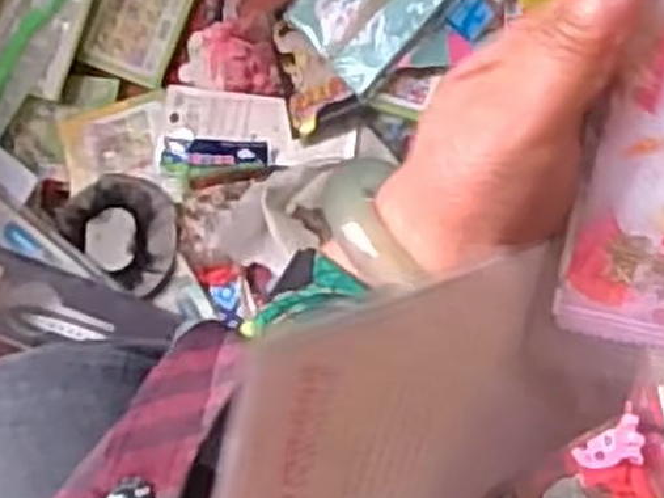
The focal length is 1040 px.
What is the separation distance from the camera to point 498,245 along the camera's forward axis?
10.38 inches

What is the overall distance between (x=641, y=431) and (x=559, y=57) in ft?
1.793

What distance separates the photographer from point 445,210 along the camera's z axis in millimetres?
261

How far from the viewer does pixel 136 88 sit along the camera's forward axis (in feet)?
2.881

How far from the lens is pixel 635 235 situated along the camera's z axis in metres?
0.268

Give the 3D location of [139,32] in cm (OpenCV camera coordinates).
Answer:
(-14.8, -17.4, 86.6)

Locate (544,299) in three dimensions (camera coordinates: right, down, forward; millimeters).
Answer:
(59, 14, 286)

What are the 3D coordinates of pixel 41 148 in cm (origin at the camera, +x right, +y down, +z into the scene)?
(-22.1, -8.2, 88.3)

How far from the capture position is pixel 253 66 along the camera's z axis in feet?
2.651

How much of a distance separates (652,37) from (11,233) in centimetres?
68.6

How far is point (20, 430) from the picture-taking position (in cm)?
37.8

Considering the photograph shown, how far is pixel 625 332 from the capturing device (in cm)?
28.1

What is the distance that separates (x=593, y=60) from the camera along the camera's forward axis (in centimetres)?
24.3

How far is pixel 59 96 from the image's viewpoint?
878 millimetres
